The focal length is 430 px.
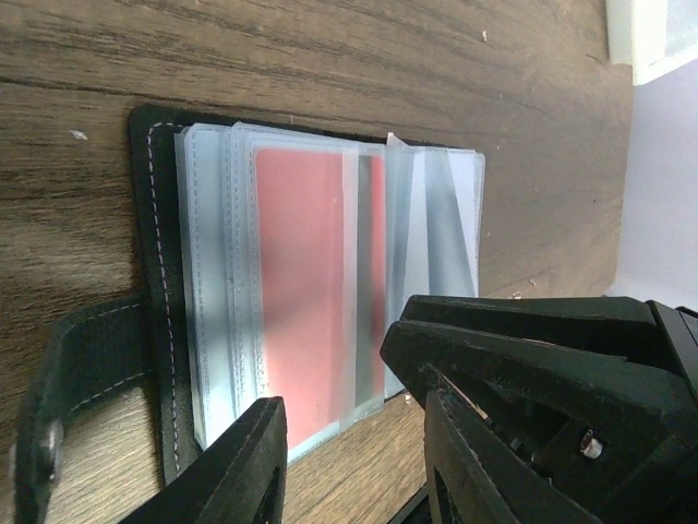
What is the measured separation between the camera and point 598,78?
39.4cm

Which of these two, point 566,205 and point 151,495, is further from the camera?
point 566,205

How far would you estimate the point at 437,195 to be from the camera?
176 mm

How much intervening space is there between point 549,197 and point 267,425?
305 mm

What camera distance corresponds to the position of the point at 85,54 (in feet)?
0.280

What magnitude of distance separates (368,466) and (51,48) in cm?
17.3

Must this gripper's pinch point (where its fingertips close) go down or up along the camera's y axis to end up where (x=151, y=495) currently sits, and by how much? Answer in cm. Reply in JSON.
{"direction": "down", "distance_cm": 2.3}

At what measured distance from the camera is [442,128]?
0.634 ft

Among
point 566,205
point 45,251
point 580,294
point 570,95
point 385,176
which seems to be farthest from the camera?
point 580,294

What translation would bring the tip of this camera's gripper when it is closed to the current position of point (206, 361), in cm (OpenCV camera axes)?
(-3.7, -1.1, 1.0)

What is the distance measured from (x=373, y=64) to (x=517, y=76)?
0.140 metres

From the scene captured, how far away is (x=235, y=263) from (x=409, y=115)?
0.105 meters

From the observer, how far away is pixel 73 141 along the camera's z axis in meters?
0.086

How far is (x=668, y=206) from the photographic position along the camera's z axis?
570mm

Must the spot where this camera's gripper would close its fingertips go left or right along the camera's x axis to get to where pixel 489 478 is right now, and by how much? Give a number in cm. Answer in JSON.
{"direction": "right", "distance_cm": 1.8}

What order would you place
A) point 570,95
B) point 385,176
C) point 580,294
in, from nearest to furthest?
point 385,176, point 570,95, point 580,294

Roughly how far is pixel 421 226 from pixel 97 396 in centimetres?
12.2

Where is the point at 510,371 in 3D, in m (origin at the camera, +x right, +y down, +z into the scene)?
(0.042, 0.029, 0.115)

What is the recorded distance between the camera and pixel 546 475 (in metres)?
0.121

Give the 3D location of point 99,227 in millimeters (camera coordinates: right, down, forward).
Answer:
(-55, -8, 91)

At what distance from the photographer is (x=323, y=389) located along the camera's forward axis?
13.5cm

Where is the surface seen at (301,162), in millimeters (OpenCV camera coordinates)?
(-14, -28, 117)

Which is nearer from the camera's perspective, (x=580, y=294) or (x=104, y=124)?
(x=104, y=124)

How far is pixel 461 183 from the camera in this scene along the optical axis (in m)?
0.188

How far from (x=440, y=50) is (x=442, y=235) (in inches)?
3.18

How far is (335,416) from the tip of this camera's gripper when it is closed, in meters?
0.049
